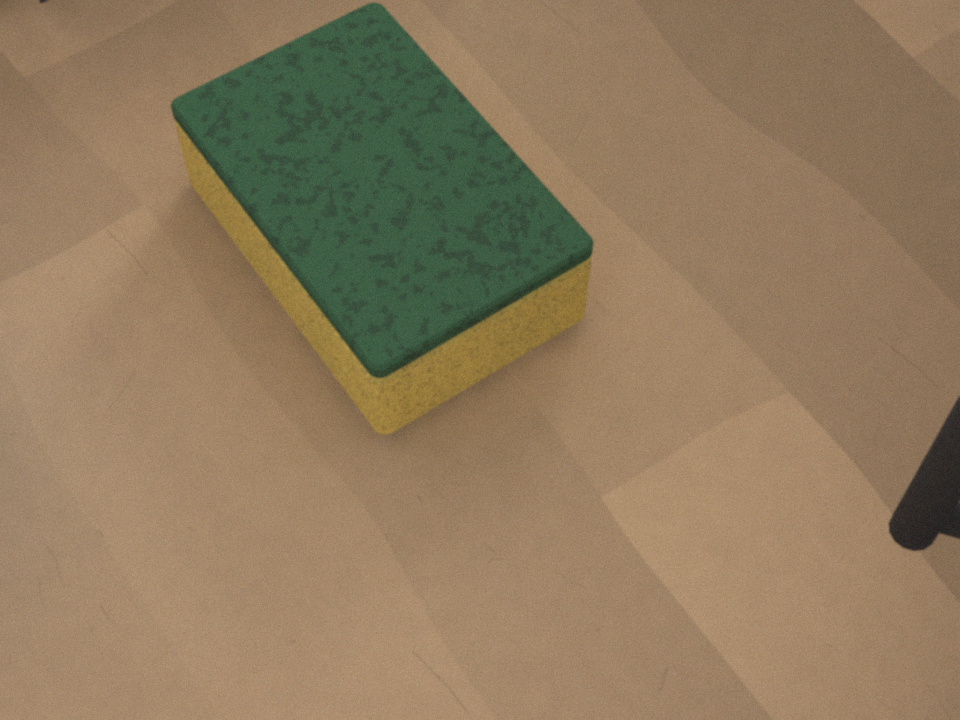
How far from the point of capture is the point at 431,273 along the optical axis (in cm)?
40.2

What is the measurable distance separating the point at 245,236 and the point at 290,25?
0.328ft

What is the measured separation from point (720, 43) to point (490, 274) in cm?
14.6

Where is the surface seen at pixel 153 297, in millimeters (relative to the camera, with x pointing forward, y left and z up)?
(442, 96, 18)

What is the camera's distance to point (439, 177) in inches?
16.48

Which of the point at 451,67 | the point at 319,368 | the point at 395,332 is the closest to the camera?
the point at 395,332

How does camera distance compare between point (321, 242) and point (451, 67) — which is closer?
point (321, 242)

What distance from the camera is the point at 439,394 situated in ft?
1.369

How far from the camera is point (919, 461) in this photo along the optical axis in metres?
0.416

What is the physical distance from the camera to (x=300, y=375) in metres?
0.429

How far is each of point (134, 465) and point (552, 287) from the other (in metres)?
0.125

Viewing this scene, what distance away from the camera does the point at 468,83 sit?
1.596ft

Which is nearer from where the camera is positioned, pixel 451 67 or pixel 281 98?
pixel 281 98

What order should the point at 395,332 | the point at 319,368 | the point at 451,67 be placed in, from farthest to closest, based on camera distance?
the point at 451,67 > the point at 319,368 > the point at 395,332

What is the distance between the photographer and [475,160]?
1.384 feet

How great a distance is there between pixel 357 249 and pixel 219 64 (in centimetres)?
11.9

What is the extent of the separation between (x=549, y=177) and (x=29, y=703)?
21.5 cm

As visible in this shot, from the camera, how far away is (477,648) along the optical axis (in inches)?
15.24

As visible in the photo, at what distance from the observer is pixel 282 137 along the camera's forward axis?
42.6cm

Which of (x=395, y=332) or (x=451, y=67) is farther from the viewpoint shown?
(x=451, y=67)

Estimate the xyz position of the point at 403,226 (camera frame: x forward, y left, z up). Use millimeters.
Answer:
(410, 21, 36)

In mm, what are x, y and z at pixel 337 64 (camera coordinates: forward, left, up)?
(440, 42, 86)

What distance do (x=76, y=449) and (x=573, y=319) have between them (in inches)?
5.68
